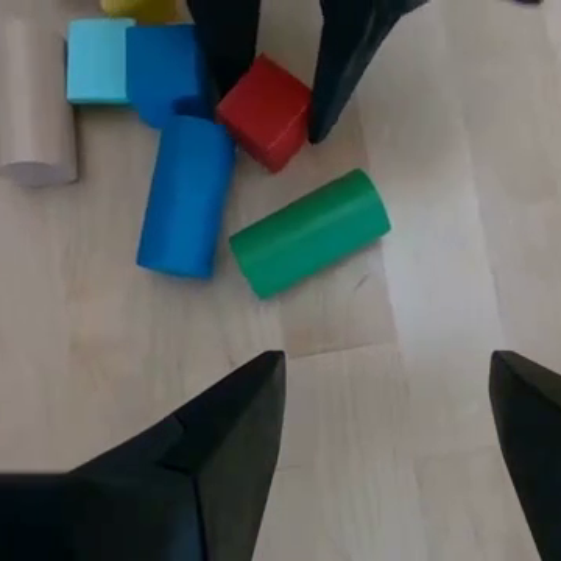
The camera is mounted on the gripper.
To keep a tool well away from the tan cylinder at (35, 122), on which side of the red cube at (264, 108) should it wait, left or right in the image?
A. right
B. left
A.
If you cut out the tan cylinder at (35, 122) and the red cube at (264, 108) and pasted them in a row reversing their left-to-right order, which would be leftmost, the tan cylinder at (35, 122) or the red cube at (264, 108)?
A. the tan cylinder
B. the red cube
B.
